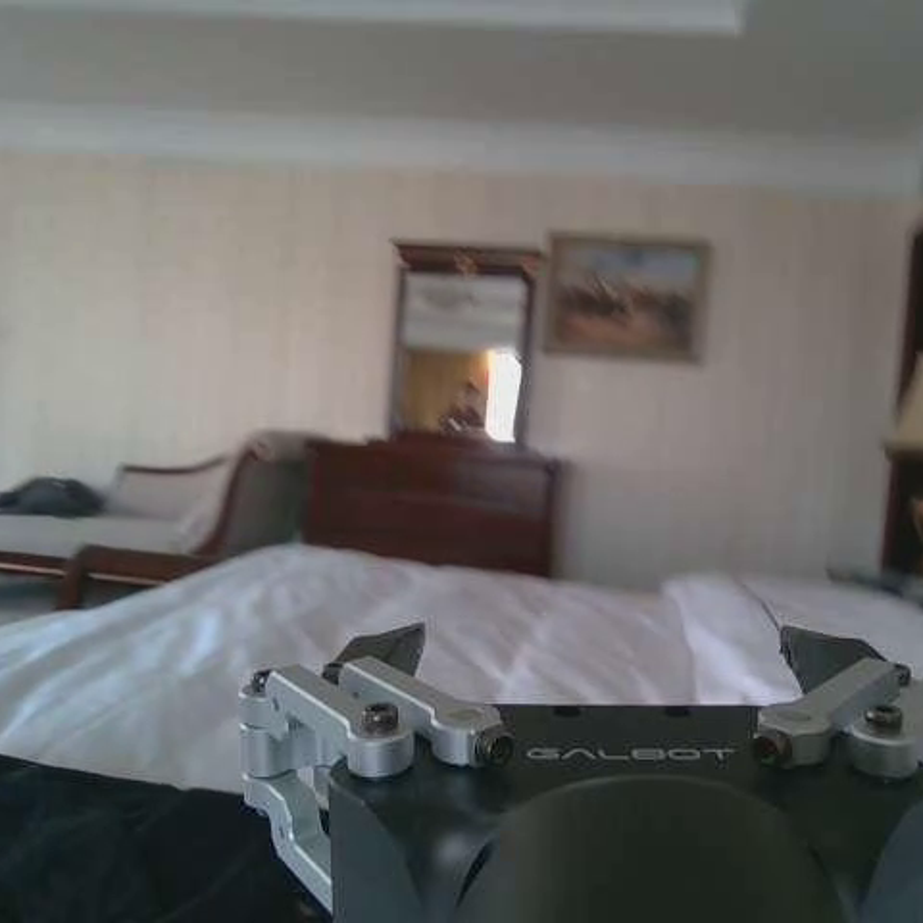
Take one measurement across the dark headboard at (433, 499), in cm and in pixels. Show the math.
True span ≈ 110.9 cm
Edge pixels: (310, 486), (554, 513)
Span in the image = √((554 - 310)² + (513 - 486)²) = 245 px
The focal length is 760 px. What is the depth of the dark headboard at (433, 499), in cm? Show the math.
Distance from the camera = focal length × true span / span in the image = 760 × 110.9 / 245 = 344.0 cm
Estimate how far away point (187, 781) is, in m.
0.695
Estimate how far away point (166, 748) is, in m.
0.743
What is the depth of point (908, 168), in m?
3.580
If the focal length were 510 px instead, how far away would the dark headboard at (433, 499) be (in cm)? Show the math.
Distance from the camera = focal length × true span / span in the image = 510 × 110.9 / 245 = 230.9 cm
